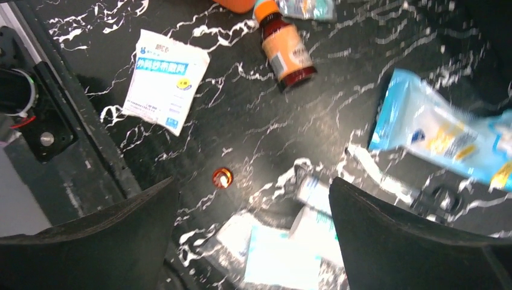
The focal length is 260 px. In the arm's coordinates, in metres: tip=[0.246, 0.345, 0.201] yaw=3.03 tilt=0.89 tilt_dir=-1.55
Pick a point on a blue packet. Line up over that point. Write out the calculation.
Blue packet: pixel (461, 141)
Where the gripper would land: (275, 163)
Offset right in the image: about 0.200 m
Offset up in the image: about 0.025 m
Image right, in the arm's axes = (cos(yaw), sin(yaw)) = (cos(3.03), sin(3.03)) = (-0.994, 0.111)
Image up, in the arm's axes = (-sin(yaw), cos(yaw)) = (-0.111, -0.994)
Move = offset right * image right + offset up * image up = 0.200 * (-0.994, 0.111) + 0.025 * (-0.111, -0.994) = (-0.202, -0.003) m
Target = tip + move = (0.246, 0.345) + (-0.202, -0.003) = (0.044, 0.342) m
Length of the move = sqrt((-0.202)^2 + (-0.003)^2) = 0.202 m
Lined up already (within 0.02 m)? 0.202 >= 0.02, so no
